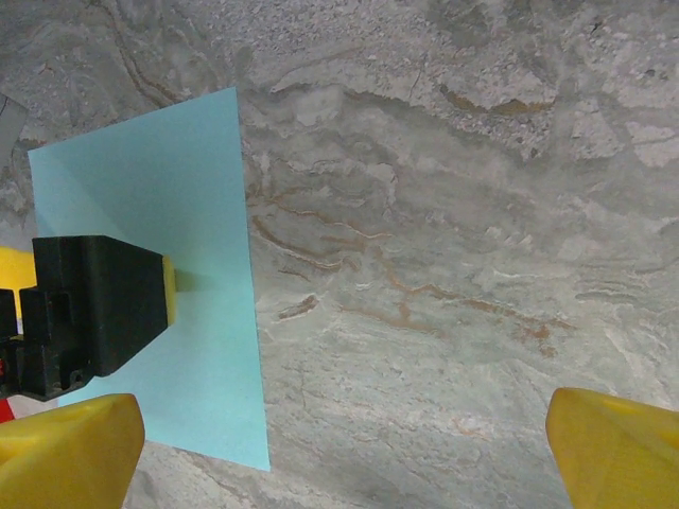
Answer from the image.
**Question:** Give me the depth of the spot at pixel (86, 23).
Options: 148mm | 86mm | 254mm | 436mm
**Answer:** 254mm

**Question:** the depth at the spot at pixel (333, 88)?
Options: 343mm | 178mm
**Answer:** 178mm

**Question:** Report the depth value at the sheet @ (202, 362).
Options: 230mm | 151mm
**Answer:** 230mm

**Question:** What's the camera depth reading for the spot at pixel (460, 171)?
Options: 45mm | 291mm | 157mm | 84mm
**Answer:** 157mm

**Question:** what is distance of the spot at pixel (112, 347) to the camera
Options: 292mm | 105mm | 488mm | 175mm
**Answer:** 175mm

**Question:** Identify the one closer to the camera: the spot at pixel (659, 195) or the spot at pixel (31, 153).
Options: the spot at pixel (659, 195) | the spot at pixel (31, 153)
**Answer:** the spot at pixel (659, 195)

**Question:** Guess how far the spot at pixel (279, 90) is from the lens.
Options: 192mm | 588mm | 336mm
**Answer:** 192mm

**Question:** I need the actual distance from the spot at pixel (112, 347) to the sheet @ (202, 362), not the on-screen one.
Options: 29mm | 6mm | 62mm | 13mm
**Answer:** 62mm

